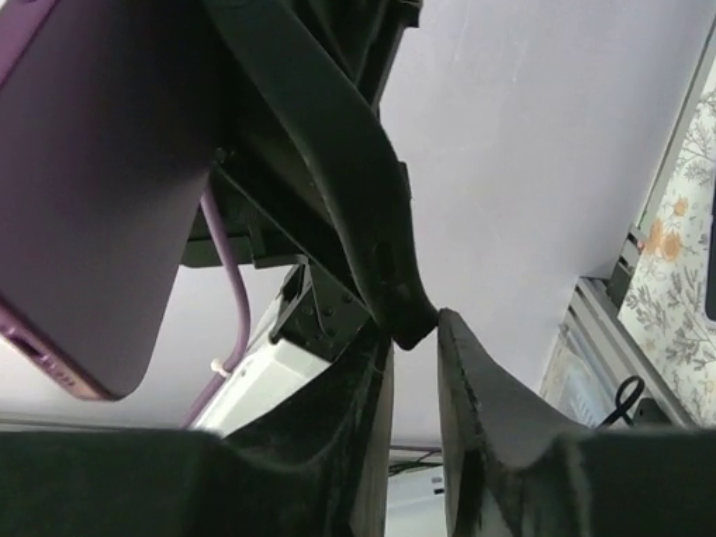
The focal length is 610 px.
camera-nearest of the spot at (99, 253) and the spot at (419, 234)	The spot at (99, 253)
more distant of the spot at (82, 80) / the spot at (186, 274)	The spot at (186, 274)
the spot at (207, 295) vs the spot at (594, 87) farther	The spot at (207, 295)
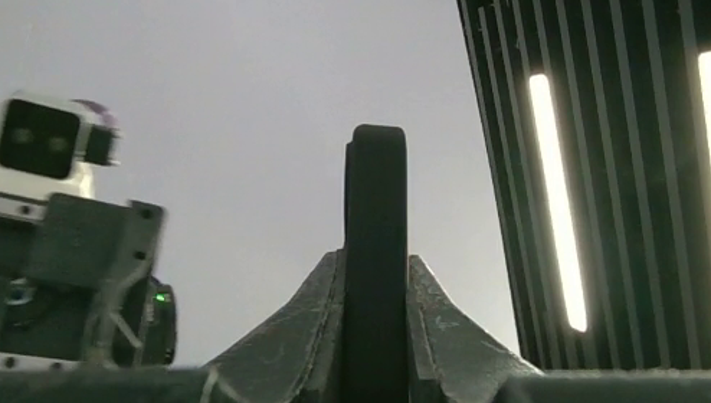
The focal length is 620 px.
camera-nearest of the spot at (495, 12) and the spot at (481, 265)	The spot at (481, 265)
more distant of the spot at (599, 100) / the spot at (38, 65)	The spot at (599, 100)
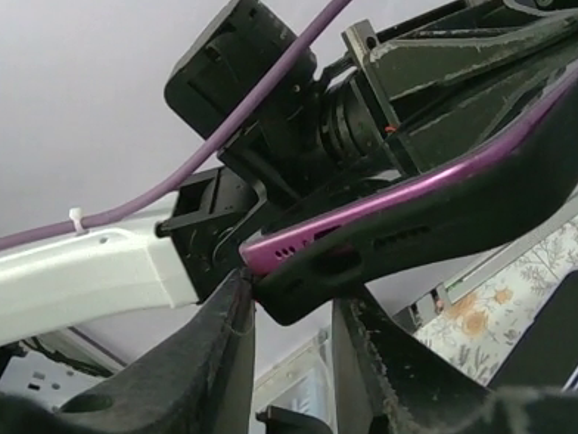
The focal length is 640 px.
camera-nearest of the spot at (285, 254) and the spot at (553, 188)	The spot at (553, 188)
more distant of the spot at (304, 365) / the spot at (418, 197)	The spot at (304, 365)
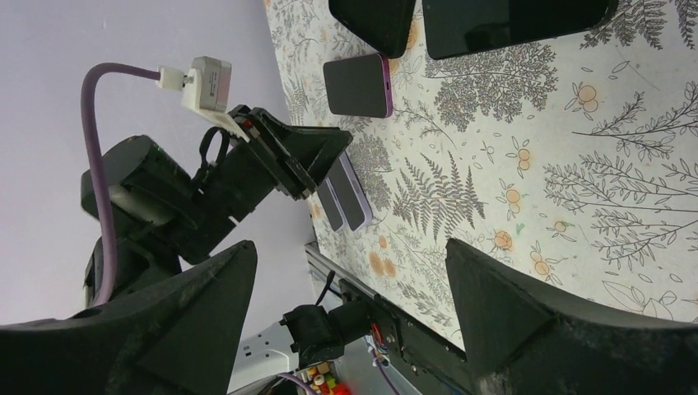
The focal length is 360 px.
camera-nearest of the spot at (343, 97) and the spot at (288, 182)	The spot at (288, 182)
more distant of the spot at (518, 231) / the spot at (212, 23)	The spot at (212, 23)
